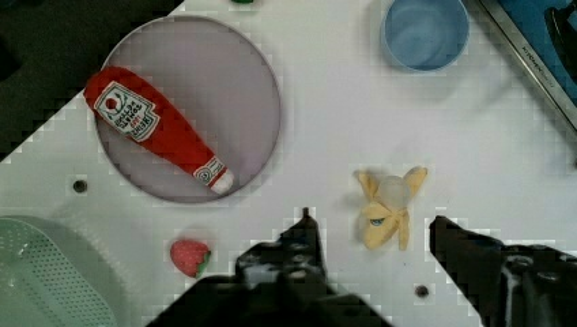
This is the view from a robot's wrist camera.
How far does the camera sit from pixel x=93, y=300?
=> 55.8 cm
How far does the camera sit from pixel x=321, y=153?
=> 58.4 cm
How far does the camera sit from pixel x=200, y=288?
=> 10.4 cm
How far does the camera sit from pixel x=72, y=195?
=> 58.0 cm
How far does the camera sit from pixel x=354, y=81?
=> 58.7 cm
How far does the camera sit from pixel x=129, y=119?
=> 51.0 cm
